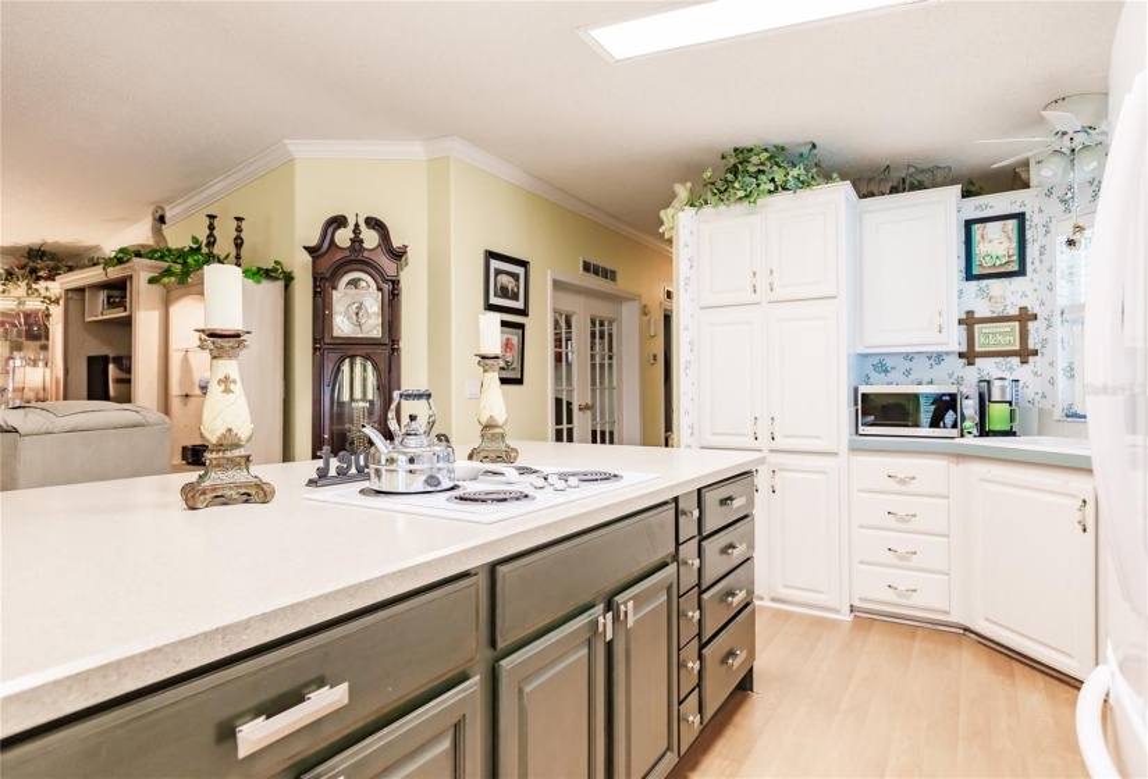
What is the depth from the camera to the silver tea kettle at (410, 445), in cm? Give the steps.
Edge pixels: (408, 390), (408, 494)
Real size across the view ≈ 22.5 cm
Apparent size = 494 - 390 = 104 px
Focal length ≈ 650 px
Depth = focal length * real size / apparent size = 650 * 22.5 / 104 = 140.6 cm
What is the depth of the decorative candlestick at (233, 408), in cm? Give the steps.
Edge pixels: (212, 330), (229, 503)
Real size across the view ≈ 34.5 cm
Apparent size = sqrt((229 - 212)^2 + (503 - 330)^2) = 174 px
Depth = focal length * real size / apparent size = 650 * 34.5 / 174 = 128.9 cm
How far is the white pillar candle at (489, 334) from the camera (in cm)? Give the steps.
Edge pixels: (490, 312), (489, 356)
Real size across the view ≈ 14.1 cm
Apparent size = sqrt((490 - 489)^2 + (356 - 312)^2) = 44 px
Depth = focal length * real size / apparent size = 650 * 14.1 / 44 = 208.3 cm
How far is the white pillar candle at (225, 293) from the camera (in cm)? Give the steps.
Edge pixels: (222, 264), (223, 331)
Real size across the view ≈ 13.4 cm
Apparent size = sqrt((223 - 222)^2 + (331 - 264)^2) = 67 px
Depth = focal length * real size / apparent size = 650 * 13.4 / 67 = 130.0 cm
